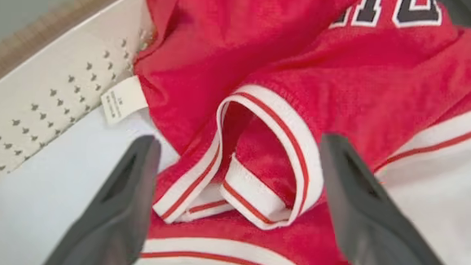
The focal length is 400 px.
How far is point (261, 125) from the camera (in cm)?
23.1
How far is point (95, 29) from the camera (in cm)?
20.7
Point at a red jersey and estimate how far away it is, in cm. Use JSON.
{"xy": [280, 7], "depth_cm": 21.3}
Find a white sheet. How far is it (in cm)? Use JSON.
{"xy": [35, 195], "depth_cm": 24.3}
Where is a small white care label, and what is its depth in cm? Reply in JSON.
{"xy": [122, 99], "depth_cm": 26.1}
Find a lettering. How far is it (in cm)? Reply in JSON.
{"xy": [416, 18], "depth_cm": 20.4}
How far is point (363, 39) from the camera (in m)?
0.211
